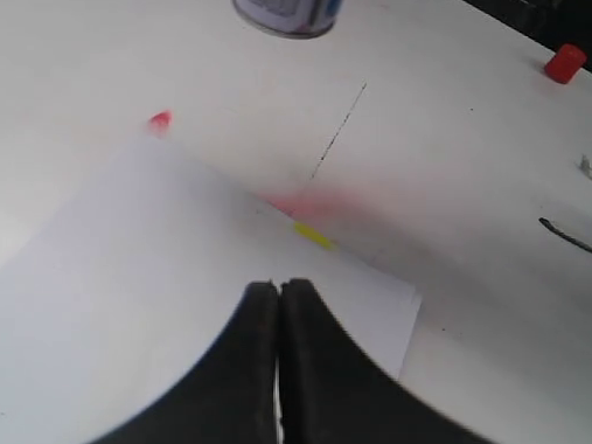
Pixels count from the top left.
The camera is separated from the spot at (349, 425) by 7 centimeters.
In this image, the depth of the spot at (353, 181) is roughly 47 centimeters.
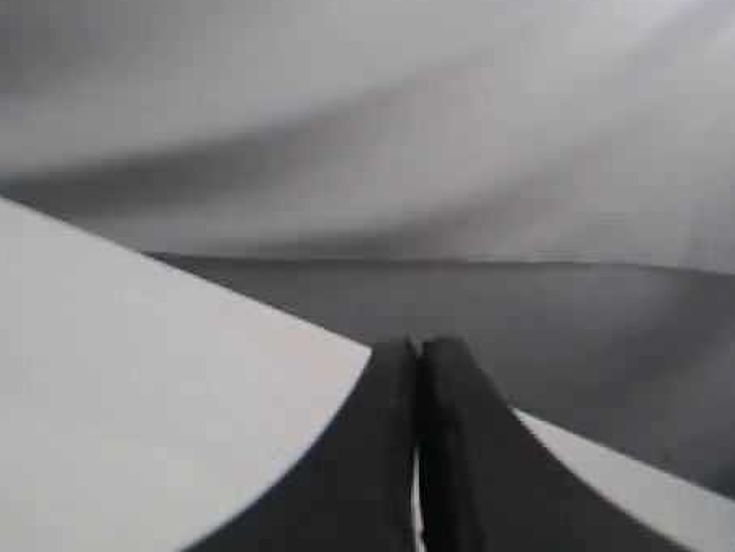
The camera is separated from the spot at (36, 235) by 65 centimeters.
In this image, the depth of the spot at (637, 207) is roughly 98 centimeters.
